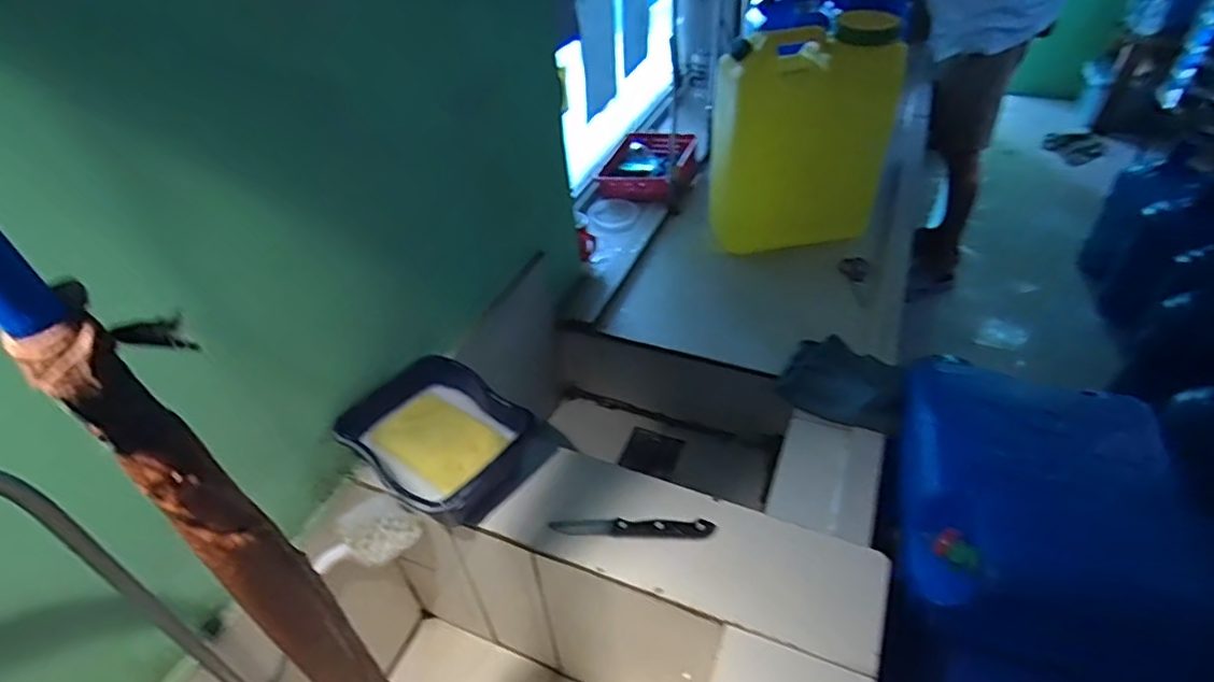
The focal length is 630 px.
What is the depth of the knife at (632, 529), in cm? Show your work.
Edges: (549, 528), (715, 530)
Real span parallel to the image plane ~ 18.4 cm
Span in pixels = sqrt((715 - 549)**2 + (530 - 528)**2) = 166 px
Depth = focal length * real span / span in pixels = 630 * 18.4 / 166 = 69.8 cm
